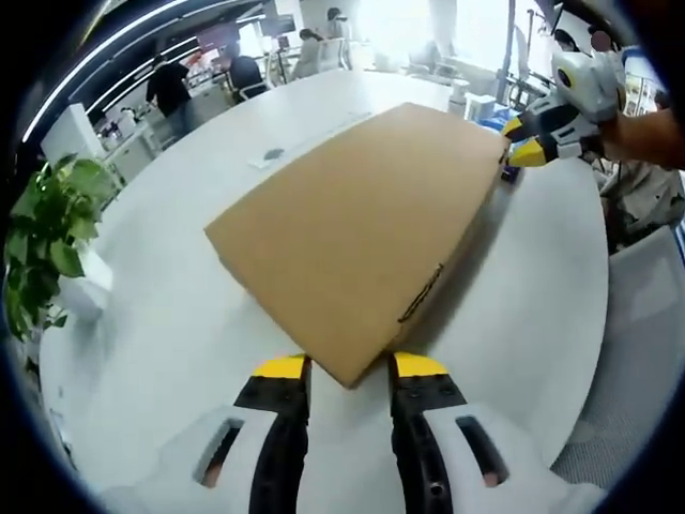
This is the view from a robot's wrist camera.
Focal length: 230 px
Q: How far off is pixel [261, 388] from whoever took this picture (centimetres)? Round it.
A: 7
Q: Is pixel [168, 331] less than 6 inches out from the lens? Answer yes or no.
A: No.
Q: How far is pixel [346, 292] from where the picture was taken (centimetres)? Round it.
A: 11
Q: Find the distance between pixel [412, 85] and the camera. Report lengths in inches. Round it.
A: 23
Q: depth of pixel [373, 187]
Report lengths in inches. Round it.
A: 6
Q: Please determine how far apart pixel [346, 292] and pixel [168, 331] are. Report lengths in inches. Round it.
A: 10
